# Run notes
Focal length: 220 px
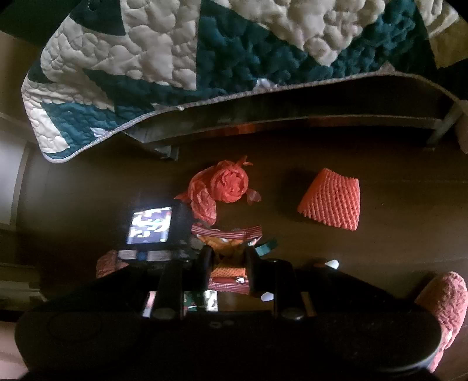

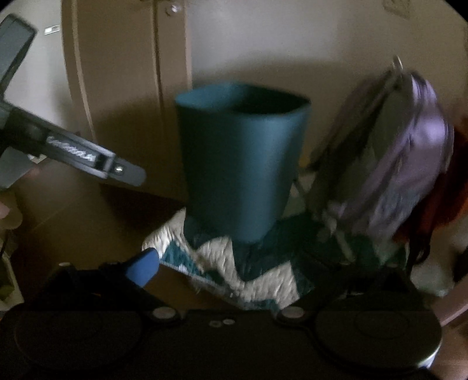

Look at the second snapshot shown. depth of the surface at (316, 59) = 0.53 m
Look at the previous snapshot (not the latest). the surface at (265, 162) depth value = 0.38 m
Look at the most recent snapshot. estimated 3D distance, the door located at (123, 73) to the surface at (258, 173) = 0.79 m
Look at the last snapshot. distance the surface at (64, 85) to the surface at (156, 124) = 1.55 m
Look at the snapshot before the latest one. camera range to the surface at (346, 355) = 0.04 m
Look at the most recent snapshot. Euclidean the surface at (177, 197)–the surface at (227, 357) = 1.07 m
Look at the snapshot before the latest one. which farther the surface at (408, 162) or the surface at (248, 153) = The surface at (248, 153)
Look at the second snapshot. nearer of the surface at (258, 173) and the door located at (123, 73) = The surface at (258, 173)
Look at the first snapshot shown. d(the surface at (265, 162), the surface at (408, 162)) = 0.26 m
